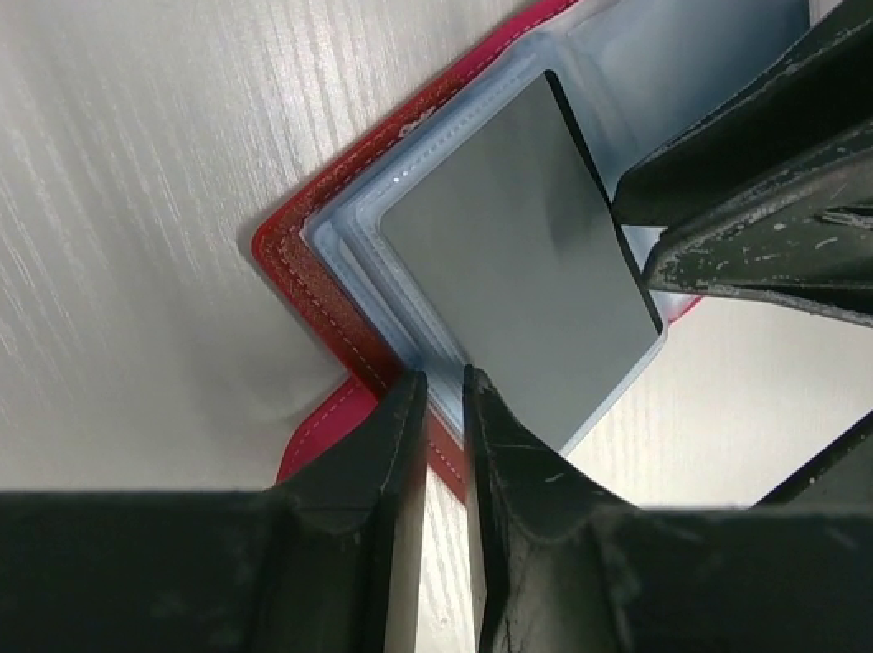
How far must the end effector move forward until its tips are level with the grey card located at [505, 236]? 2.3 centimeters
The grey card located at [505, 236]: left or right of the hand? right
